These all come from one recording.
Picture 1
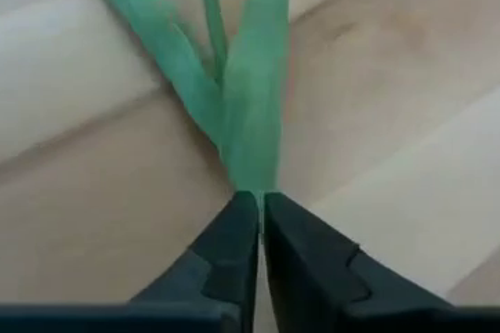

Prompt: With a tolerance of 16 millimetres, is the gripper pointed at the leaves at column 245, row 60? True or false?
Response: false

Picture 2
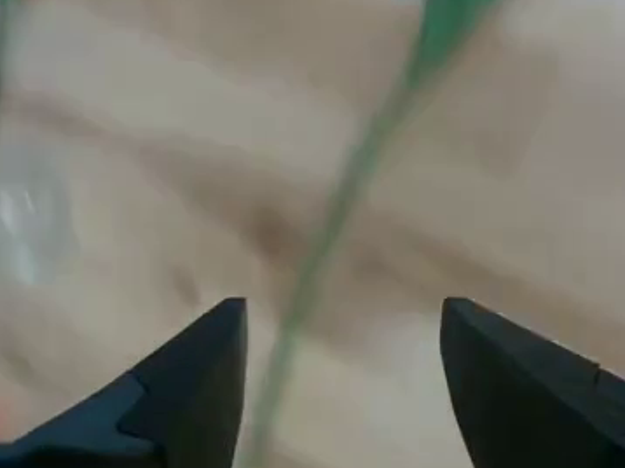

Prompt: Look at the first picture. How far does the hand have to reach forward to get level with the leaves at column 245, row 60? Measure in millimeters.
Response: 40

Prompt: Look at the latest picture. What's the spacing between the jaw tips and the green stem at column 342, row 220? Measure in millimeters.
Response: 111

